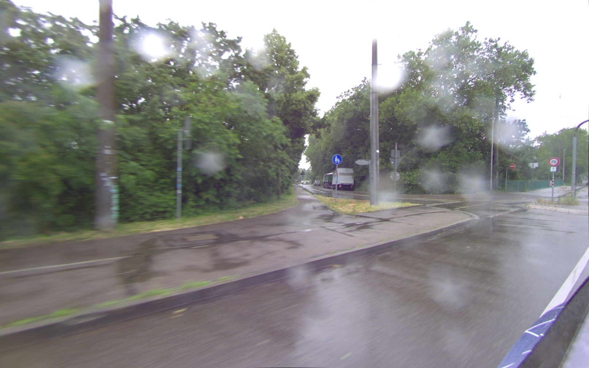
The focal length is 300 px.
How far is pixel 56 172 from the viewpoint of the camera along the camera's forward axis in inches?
275

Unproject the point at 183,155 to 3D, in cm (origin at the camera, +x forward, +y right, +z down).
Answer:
(1128, -396, -91)

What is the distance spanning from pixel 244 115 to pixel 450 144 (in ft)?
95.1

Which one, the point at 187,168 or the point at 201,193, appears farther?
the point at 201,193

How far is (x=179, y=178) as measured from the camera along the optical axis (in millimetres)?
11070

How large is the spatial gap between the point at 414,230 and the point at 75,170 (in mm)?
8955

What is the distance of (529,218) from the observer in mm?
11800

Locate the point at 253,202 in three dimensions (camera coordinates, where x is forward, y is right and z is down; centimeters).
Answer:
(1676, -206, 115)

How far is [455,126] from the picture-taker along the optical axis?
33.8 metres

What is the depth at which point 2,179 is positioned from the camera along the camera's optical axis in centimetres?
654

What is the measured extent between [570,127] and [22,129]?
10802cm

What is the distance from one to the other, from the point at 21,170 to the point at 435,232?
32.4 ft

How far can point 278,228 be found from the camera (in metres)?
8.41

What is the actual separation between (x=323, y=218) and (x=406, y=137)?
31.0m

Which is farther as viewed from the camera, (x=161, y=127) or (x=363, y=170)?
(x=363, y=170)

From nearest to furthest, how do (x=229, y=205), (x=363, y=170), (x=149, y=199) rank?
(x=149, y=199)
(x=229, y=205)
(x=363, y=170)

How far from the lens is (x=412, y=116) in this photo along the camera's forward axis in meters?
33.4

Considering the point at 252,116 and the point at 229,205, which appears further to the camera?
the point at 229,205

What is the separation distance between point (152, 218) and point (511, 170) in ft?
137

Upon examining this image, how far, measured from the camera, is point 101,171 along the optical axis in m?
7.83

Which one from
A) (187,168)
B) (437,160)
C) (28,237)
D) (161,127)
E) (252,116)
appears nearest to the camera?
(28,237)

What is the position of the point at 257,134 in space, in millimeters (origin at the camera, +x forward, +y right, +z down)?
(12136, -1329, -1770)

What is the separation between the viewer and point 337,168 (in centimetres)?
5434
